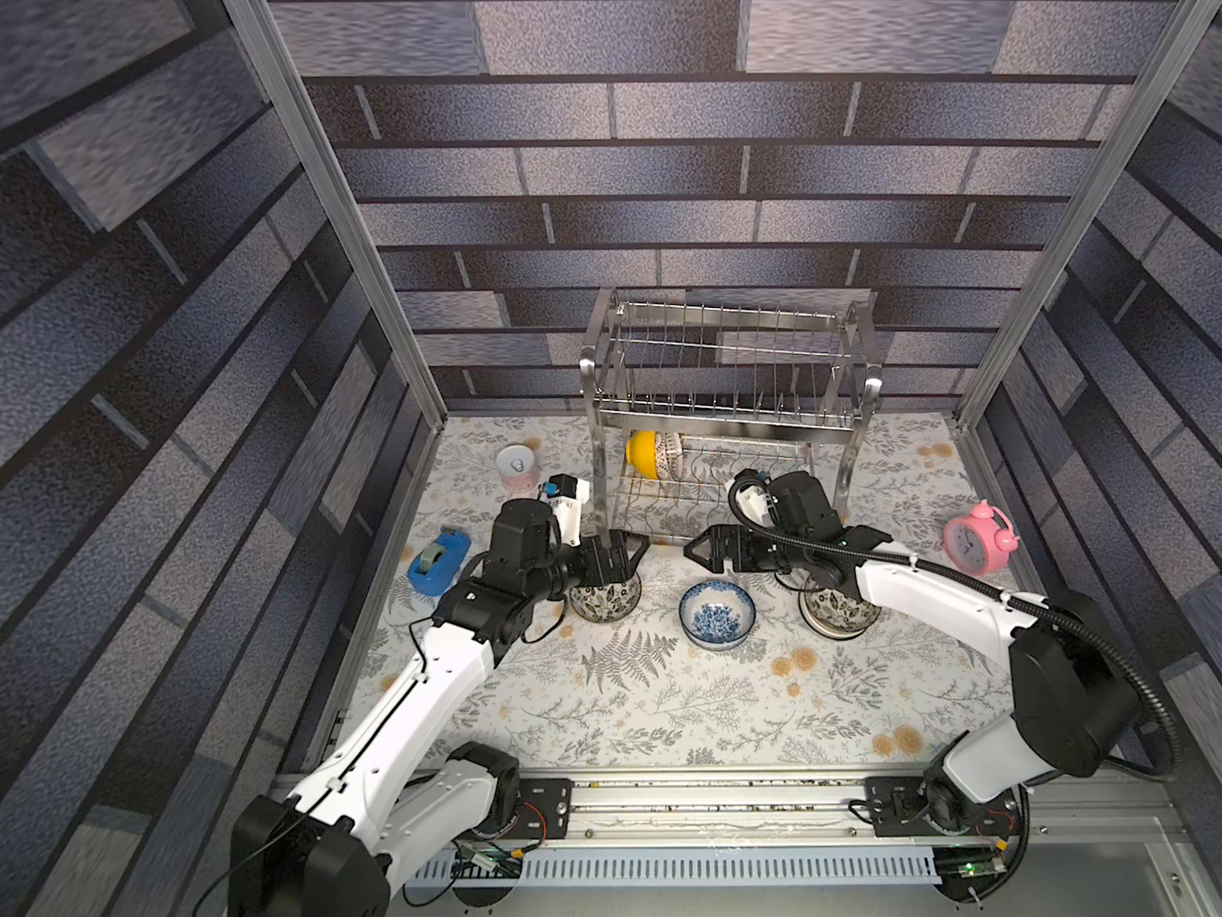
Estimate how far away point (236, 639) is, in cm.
70.3
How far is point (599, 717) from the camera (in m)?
0.834
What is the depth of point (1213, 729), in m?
0.698
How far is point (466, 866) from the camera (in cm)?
73.3
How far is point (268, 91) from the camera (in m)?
0.753
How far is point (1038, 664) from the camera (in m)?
0.437
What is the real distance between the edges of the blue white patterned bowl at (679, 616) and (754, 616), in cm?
12.0
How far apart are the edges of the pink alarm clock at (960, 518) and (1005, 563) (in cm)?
9.8
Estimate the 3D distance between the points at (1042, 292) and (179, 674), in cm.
139.5
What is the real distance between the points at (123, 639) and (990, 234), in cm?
130.8
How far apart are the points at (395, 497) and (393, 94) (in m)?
0.694
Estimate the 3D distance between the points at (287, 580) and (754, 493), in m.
0.680
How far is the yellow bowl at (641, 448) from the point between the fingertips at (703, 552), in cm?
26.3
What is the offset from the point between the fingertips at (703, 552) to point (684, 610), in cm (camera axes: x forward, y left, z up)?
3.3, 2.9, -9.9
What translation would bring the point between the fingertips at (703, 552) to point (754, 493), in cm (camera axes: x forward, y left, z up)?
-5.6, -6.9, 9.3
